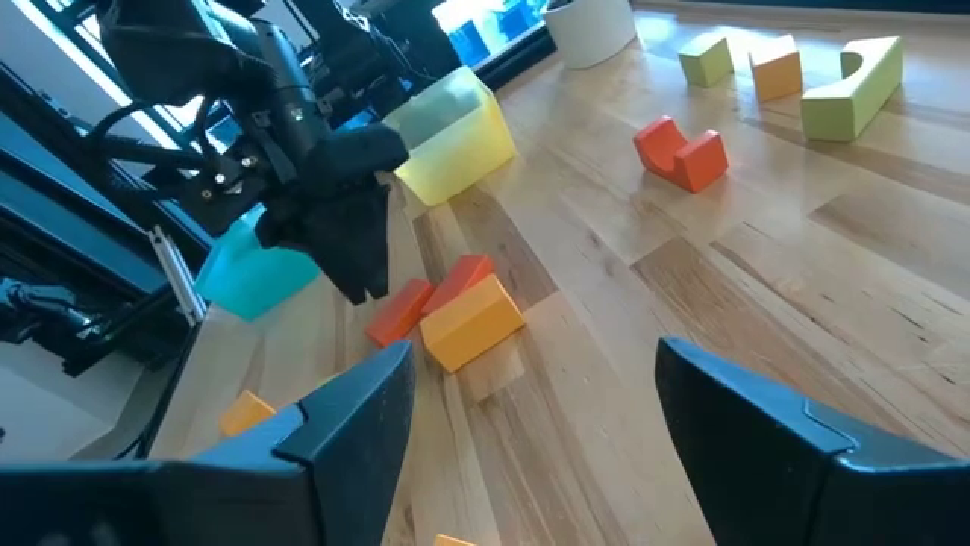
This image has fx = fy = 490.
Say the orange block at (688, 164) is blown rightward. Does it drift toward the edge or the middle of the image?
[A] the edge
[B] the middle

[A] the edge

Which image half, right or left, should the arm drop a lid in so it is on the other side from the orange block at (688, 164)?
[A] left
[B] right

[A] left

